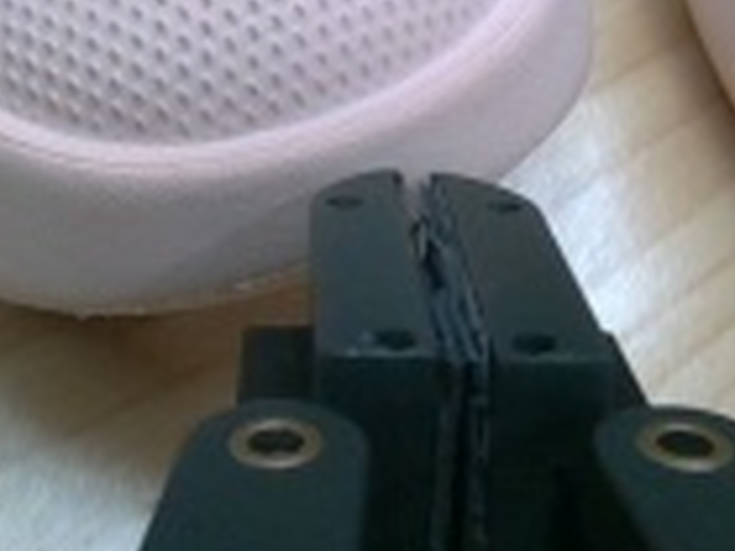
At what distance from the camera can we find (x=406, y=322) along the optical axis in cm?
8.2

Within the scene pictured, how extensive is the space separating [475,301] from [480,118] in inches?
1.08

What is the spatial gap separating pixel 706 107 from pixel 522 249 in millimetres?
83

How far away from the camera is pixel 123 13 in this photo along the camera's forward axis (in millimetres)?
111

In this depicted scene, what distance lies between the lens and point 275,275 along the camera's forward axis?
10.7 cm

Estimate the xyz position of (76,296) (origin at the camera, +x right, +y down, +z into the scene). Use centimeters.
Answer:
(-3.0, 0.2, 11.7)

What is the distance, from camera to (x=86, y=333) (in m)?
0.139

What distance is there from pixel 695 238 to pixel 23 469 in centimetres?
9.2

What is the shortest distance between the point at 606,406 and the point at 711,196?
86 millimetres

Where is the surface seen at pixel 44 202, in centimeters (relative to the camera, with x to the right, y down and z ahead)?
(-3.1, -0.7, 11.0)

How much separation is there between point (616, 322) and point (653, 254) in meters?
0.012

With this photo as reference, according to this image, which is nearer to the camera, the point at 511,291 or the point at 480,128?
the point at 511,291

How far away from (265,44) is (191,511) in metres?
0.058

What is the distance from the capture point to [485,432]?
0.266 ft

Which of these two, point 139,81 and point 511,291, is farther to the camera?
point 139,81

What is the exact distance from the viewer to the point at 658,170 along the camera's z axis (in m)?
0.160

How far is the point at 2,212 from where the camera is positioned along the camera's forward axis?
112 millimetres

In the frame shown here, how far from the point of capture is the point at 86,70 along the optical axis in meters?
0.110

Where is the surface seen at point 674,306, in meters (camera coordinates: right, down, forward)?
(0.040, 0.004, 0.150)

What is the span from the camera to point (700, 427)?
77mm
